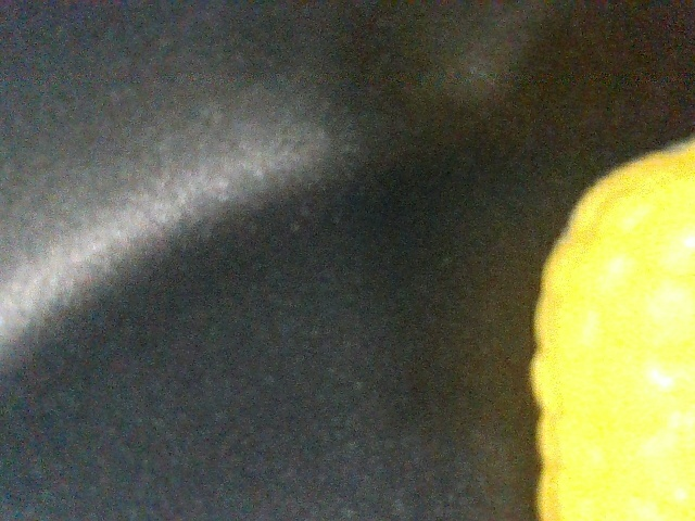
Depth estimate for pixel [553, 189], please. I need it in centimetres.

6.4

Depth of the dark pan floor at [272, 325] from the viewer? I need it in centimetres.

6.5

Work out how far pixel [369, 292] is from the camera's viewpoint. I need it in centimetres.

6.5

